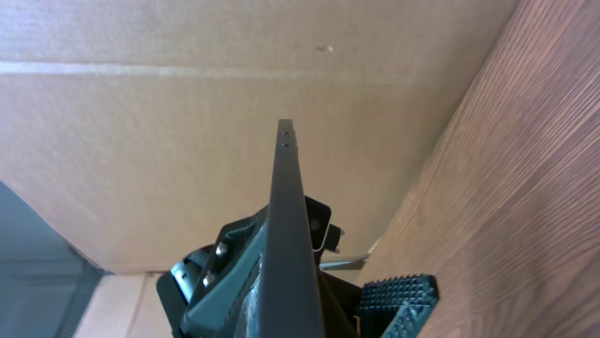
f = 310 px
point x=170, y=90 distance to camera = 0.404 m.
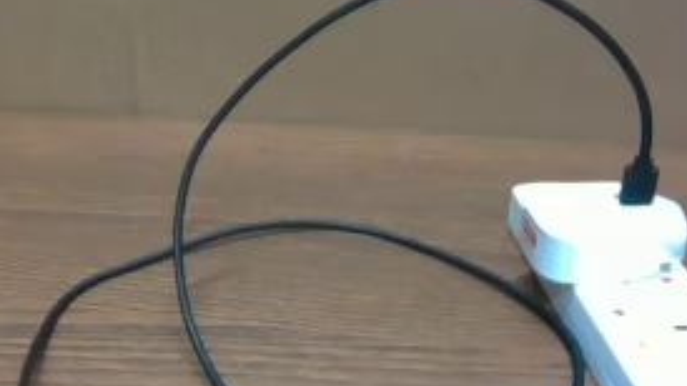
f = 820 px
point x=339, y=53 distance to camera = 0.606 m.
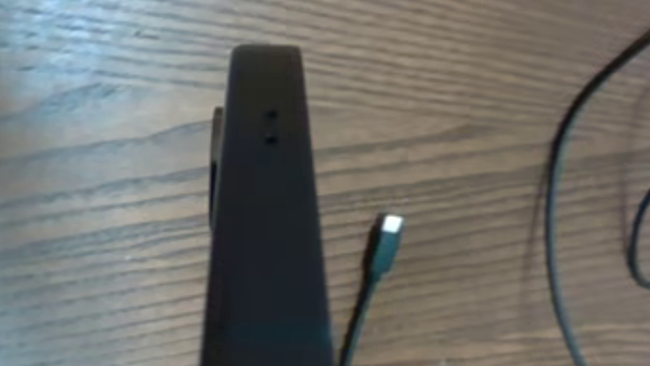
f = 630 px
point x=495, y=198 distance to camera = 0.339 m.
